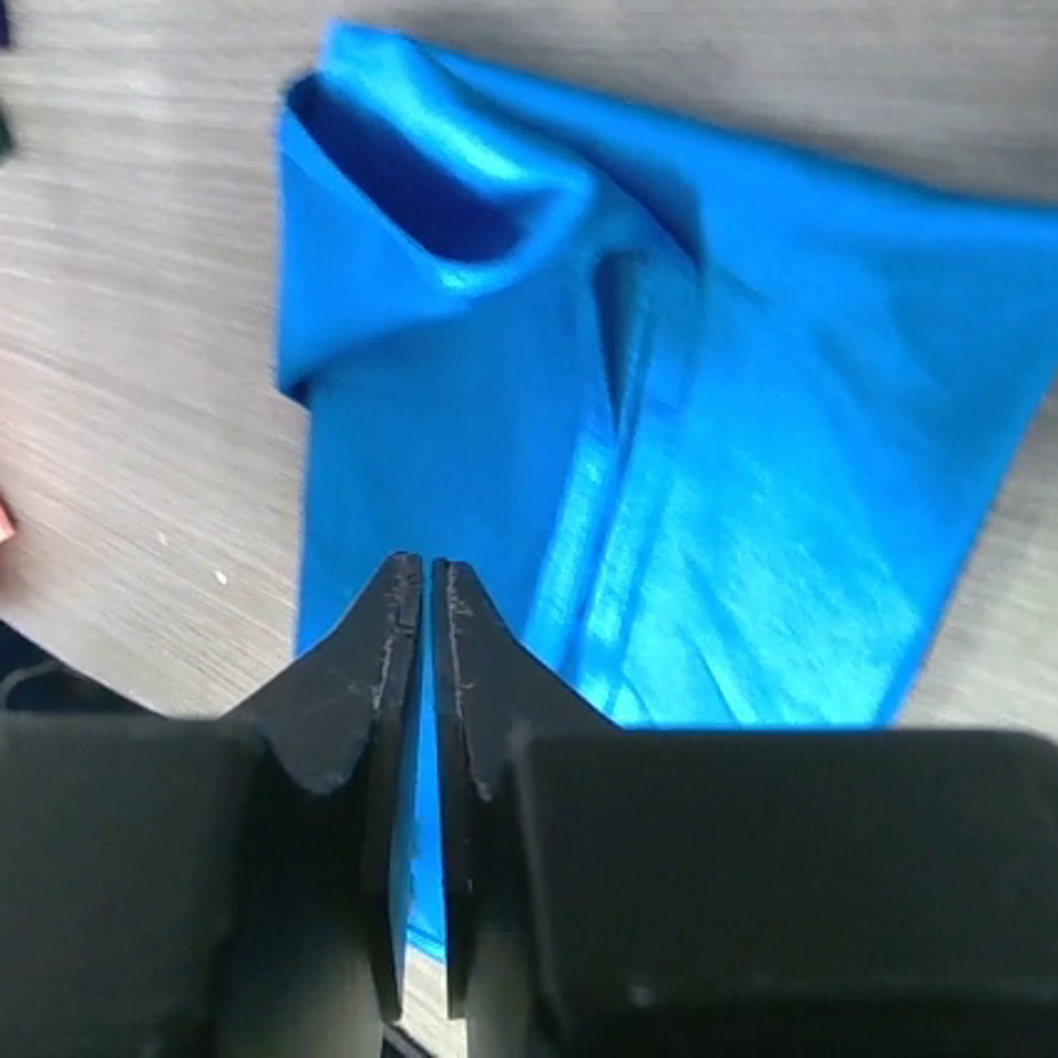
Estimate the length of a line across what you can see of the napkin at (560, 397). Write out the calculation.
Physical size: about 14.7 cm
Opposite edges: (276, 325), (989, 506)
Apparent size = sqrt((989 - 276)^2 + (506 - 325)^2) = 736 px
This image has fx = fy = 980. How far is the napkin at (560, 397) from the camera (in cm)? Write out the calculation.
Depth = focal length * physical size / apparent size = 980 * 14.7 / 736 = 19.6 cm
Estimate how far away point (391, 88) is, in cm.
18.2
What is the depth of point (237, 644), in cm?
34.7
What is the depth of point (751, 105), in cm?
16.2
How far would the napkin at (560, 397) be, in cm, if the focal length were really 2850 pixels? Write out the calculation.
Depth = focal length * physical size / apparent size = 2850 * 14.7 / 736 = 56.9 cm
